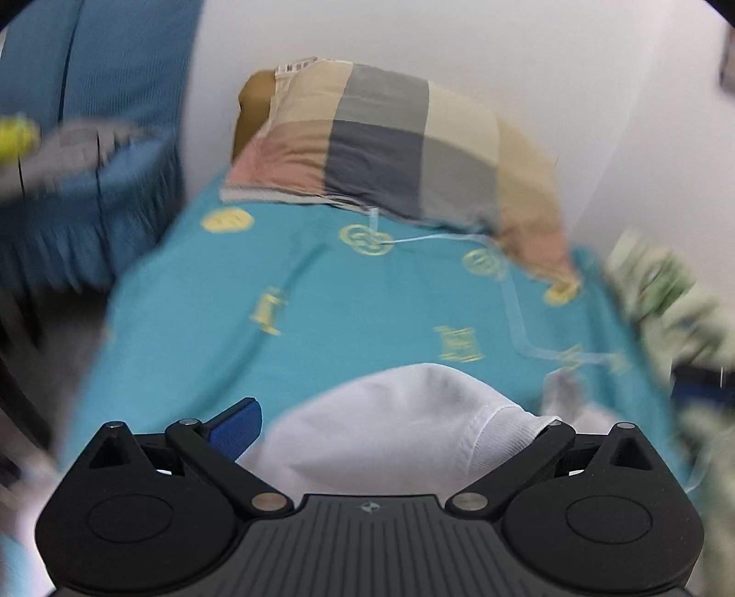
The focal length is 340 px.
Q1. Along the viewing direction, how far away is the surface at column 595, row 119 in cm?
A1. about 76.4 cm

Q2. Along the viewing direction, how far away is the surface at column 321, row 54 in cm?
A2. about 63.1 cm

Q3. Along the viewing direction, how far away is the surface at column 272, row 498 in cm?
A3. about 6.2 cm

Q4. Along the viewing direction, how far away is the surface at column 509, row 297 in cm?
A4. about 46.3 cm

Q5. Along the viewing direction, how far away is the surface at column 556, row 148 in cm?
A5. about 82.9 cm

